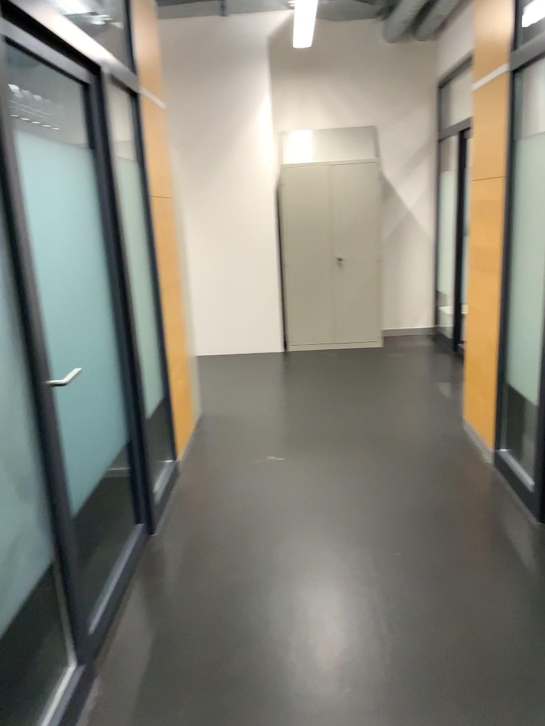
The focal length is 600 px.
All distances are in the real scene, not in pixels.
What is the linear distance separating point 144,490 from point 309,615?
96cm

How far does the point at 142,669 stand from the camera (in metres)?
2.02

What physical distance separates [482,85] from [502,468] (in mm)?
1970

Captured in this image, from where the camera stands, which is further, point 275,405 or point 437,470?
point 275,405

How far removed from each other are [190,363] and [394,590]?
2038 mm

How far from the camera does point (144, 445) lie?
277 cm

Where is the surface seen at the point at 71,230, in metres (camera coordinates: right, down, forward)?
(-0.68, -0.42, 2.04)

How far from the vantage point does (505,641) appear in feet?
6.81

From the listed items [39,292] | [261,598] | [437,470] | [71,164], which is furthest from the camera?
[437,470]

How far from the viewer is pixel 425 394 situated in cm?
470

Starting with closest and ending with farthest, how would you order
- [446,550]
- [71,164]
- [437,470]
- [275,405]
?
[71,164] → [446,550] → [437,470] → [275,405]

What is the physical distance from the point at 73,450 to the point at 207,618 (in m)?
0.80

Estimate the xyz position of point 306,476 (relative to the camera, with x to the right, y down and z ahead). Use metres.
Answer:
(0.20, 0.69, 3.41)

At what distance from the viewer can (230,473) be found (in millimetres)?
3488

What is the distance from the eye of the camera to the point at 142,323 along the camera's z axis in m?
2.84

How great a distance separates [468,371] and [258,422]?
1.48m

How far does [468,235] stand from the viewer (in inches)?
131

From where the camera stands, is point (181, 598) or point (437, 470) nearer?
point (181, 598)

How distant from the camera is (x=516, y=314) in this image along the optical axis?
10.5 ft

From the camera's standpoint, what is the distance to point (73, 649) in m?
1.88

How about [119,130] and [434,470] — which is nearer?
[119,130]

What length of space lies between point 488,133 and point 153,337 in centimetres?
197

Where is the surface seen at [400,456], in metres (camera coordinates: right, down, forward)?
(0.77, 0.60, 3.59)
